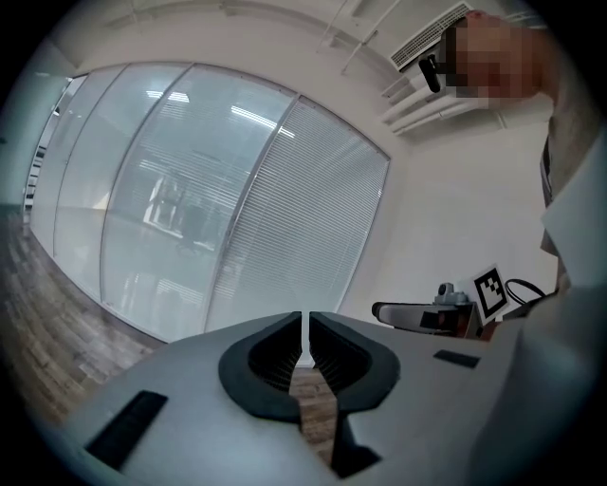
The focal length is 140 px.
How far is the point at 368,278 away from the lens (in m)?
1.294

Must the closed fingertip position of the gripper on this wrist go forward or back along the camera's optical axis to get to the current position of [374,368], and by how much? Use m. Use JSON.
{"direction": "back", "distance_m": 0.063}

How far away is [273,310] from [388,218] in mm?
1356

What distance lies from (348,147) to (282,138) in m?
0.590

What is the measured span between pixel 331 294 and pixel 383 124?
6.119 ft

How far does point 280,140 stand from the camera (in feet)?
3.086

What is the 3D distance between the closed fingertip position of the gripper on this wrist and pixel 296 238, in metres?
0.966

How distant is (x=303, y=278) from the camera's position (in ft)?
3.684

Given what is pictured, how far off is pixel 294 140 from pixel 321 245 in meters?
0.855

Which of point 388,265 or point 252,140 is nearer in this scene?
point 252,140

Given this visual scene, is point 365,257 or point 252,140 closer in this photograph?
point 252,140

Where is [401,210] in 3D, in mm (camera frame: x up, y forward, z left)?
(344, 1311, -1021)

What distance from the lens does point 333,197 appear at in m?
1.121

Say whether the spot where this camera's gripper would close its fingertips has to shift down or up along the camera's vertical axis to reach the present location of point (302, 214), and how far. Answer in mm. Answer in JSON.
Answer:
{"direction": "up", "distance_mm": 272}

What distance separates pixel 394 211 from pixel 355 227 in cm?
51.5

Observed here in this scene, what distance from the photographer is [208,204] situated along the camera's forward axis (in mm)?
840

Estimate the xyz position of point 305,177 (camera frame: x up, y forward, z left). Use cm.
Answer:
(49.7, 103.6, -1.5)

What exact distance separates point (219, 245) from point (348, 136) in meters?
1.404

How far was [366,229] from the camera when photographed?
1.251m

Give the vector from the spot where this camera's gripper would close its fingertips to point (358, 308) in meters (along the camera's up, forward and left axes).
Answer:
(-0.592, 1.192, -0.528)

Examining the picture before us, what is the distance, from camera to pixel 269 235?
1010 mm

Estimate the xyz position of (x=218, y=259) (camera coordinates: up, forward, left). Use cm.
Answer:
(-11.3, 89.0, 58.1)

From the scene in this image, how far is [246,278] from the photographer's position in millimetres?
987

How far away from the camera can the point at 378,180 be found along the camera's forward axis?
124.1 cm
